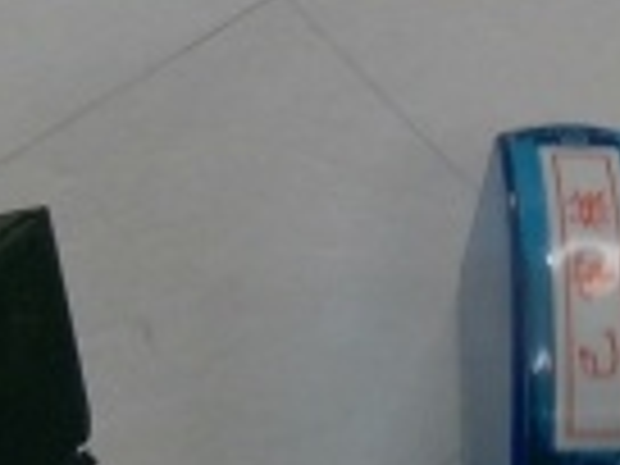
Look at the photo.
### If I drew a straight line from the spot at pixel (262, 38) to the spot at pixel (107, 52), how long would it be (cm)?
2.8 centimeters.

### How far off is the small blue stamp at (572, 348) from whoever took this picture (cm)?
10.7 centimeters.

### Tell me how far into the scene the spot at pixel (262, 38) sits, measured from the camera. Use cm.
19.8 centimeters.

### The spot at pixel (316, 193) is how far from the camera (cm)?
18.2 centimeters.

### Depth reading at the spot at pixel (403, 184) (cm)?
18.2 centimeters.

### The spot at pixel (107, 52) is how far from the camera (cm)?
19.8 centimeters.

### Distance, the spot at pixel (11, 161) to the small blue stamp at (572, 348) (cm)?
11.7 centimeters.

